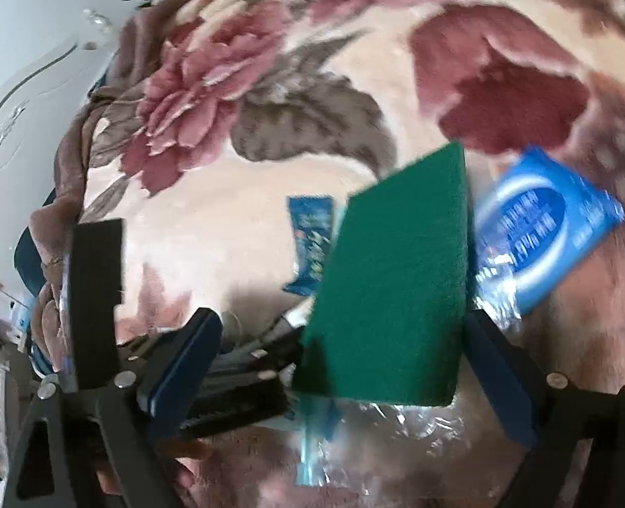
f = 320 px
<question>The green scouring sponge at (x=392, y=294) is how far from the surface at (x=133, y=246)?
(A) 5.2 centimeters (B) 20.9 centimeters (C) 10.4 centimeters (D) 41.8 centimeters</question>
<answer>(D) 41.8 centimeters</answer>
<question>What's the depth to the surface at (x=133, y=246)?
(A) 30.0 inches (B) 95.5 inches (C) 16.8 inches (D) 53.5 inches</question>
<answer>(C) 16.8 inches</answer>
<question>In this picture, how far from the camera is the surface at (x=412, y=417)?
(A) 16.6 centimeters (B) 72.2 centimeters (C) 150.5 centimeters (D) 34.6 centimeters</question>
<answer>(A) 16.6 centimeters</answer>
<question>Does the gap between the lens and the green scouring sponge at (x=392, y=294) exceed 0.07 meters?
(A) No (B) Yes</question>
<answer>(B) Yes</answer>
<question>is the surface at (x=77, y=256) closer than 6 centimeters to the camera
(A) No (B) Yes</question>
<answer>(A) No</answer>
